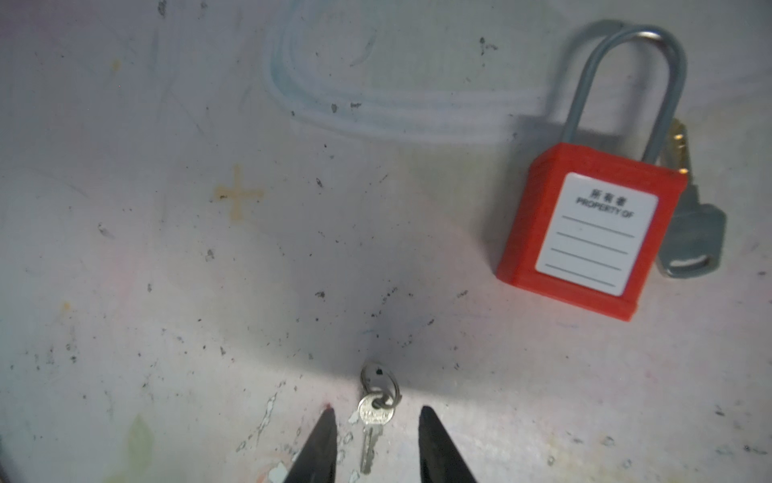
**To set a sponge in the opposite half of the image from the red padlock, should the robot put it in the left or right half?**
Left.

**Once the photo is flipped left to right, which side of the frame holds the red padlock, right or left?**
Left.

